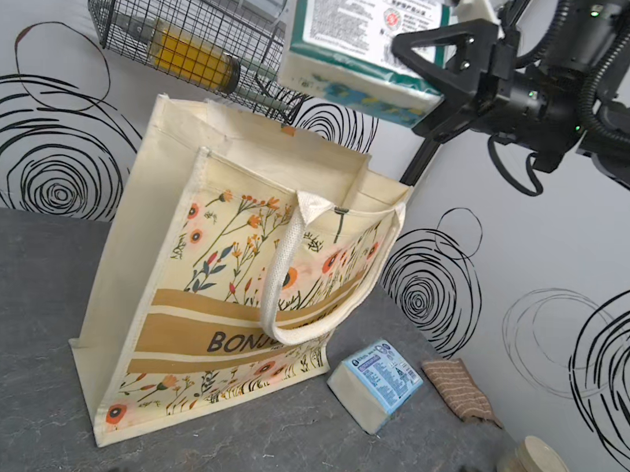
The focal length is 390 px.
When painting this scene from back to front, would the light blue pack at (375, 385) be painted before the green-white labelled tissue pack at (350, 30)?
yes
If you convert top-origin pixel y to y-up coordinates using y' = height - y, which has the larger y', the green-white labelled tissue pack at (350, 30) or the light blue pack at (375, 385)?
the green-white labelled tissue pack
